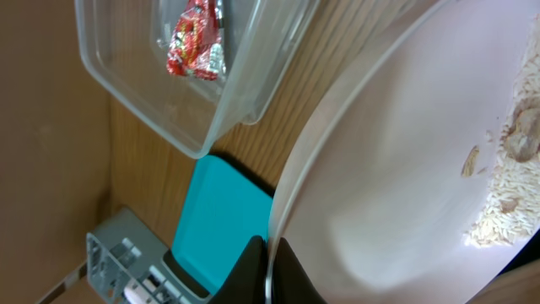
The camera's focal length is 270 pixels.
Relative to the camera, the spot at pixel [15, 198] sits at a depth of 48.5 cm.
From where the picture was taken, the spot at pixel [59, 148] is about 49.5 cm away.
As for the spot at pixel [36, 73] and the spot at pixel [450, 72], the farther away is the spot at pixel [36, 73].
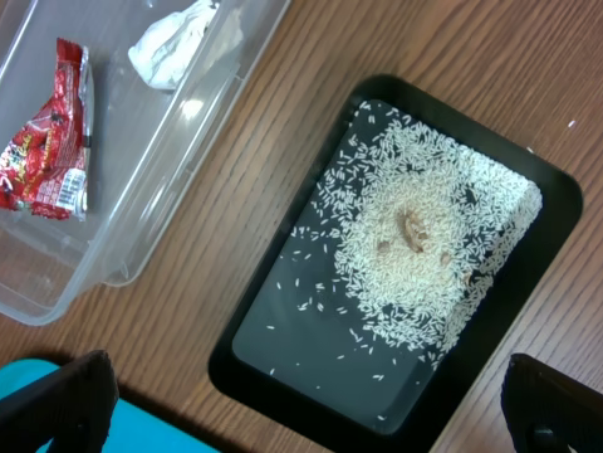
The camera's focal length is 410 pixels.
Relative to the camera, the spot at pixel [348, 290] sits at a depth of 34.2 cm.
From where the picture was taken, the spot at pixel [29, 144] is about 29.8 cm away.
